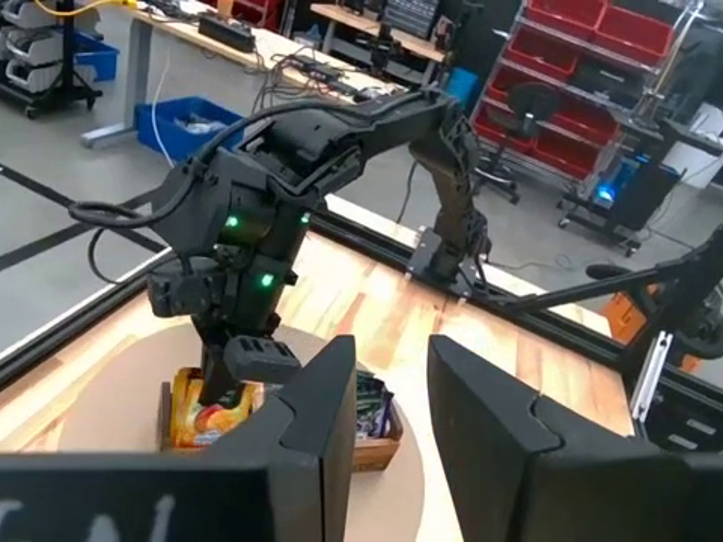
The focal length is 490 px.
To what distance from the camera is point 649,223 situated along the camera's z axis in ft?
13.28

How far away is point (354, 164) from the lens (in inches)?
15.59

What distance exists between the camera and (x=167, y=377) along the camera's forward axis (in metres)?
0.55

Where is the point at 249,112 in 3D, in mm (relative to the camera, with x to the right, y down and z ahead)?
(-793, -1122, 3425)

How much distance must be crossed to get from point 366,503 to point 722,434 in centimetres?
71.2

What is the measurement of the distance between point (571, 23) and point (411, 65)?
129.8 cm

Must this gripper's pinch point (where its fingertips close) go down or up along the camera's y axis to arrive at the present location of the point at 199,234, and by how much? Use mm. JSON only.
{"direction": "up", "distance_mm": 45}

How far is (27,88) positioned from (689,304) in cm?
314.3

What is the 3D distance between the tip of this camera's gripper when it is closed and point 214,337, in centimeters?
34.2

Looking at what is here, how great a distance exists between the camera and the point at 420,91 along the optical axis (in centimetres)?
51.3

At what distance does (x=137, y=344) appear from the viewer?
1.868ft

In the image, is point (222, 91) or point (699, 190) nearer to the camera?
point (222, 91)

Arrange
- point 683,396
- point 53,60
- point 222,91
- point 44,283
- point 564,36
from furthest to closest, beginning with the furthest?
point 564,36, point 222,91, point 53,60, point 44,283, point 683,396

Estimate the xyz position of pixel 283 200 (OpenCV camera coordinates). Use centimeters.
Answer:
(-5.9, -5.3, 37.2)

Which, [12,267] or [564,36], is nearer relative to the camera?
[12,267]

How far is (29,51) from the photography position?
8.144ft

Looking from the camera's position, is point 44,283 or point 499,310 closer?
point 499,310

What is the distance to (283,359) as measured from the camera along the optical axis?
1.227ft

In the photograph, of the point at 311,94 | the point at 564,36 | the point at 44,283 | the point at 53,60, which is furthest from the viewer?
the point at 564,36

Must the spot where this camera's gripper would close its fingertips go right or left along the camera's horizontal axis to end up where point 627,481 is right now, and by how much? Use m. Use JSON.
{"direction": "right", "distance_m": 0.016}

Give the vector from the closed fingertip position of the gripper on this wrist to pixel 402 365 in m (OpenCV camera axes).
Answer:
(0.051, 0.114, 0.586)

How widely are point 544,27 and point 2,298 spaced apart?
13.552 feet

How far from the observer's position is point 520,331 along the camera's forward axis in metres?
0.87

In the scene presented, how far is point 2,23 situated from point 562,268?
3.57 metres

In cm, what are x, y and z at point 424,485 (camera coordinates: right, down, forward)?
(7.0, 24.0, 54.2)

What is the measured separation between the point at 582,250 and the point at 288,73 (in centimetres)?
259.7

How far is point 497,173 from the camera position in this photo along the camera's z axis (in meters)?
4.20
